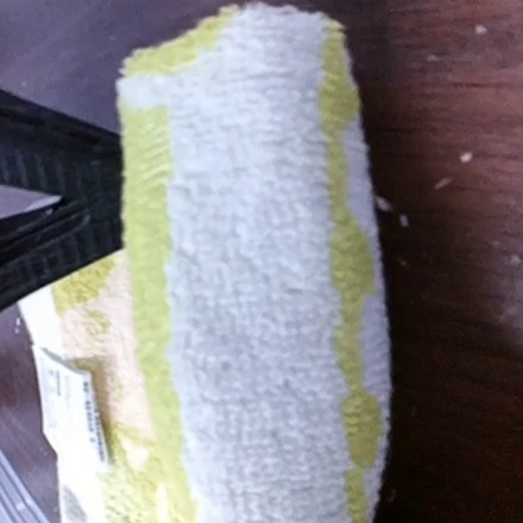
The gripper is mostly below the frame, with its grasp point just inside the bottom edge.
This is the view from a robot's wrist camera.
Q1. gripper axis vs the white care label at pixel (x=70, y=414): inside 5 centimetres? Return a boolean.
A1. False

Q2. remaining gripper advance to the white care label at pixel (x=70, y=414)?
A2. 0.041 metres.

